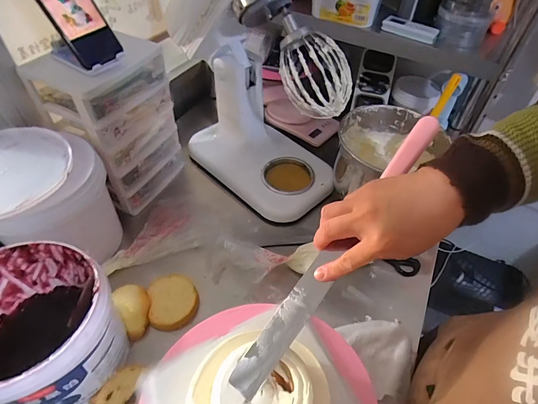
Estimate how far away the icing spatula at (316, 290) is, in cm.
36.5
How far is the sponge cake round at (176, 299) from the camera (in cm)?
62.1
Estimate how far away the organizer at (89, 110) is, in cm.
71.0
